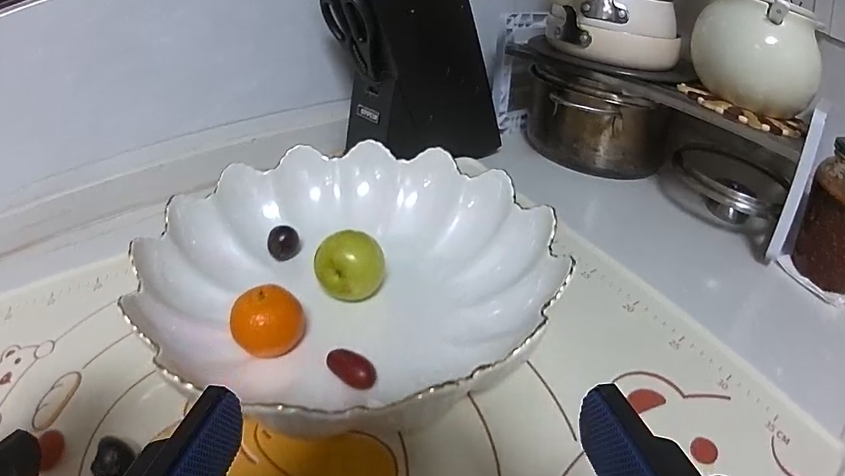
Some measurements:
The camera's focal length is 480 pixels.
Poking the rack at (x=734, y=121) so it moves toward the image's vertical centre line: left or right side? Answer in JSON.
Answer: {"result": "right"}
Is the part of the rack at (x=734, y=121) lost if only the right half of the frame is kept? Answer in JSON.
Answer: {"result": "no"}
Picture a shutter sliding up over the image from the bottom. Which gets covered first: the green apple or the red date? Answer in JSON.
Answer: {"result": "the red date"}
